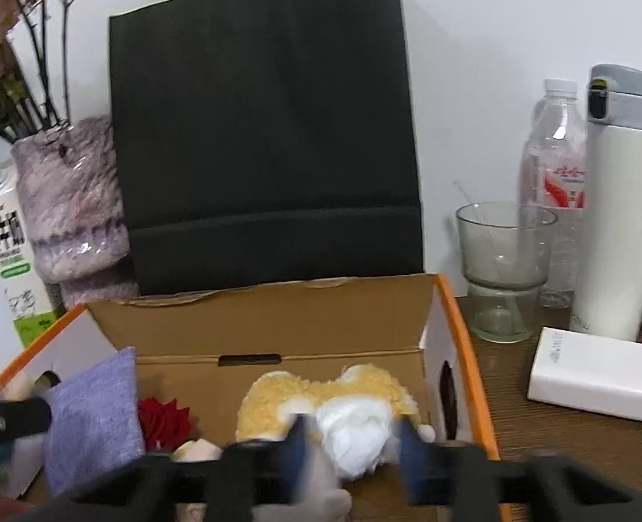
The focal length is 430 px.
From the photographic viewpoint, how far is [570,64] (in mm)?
348

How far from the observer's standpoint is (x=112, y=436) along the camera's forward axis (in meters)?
0.234

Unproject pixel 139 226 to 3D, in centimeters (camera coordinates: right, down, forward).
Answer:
(-16.1, -3.4, 35.6)

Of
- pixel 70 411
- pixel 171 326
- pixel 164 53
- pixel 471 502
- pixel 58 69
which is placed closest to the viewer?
pixel 471 502

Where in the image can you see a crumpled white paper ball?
[356, 436]

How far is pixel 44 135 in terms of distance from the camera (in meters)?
0.321

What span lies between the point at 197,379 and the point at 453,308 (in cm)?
22.1

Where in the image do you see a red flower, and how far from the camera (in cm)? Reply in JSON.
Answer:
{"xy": [166, 419], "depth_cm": 25.5}

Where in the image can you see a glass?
(502,275)

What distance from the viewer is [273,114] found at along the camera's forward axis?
312mm

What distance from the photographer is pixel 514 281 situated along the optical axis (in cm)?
31.6

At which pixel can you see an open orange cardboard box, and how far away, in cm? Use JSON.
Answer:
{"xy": [460, 344], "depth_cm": 22.3}

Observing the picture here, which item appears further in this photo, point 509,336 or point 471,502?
point 509,336

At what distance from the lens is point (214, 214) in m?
0.346

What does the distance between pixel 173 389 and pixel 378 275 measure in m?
0.196

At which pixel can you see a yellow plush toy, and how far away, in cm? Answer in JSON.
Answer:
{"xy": [272, 397], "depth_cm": 22.0}

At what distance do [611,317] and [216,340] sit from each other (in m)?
0.333

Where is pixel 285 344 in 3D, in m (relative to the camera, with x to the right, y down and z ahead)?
(-0.031, 0.070, 0.357)

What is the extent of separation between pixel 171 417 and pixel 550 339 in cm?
27.7

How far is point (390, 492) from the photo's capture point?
21.5cm

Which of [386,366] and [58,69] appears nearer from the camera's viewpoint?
[386,366]

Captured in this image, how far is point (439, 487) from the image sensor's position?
3.33 inches

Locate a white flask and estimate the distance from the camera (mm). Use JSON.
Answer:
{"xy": [618, 207], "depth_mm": 254}
